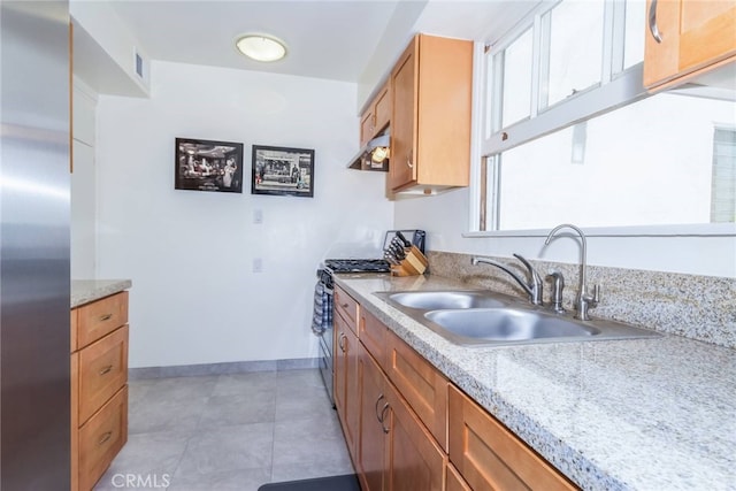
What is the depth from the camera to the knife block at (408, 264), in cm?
214.1
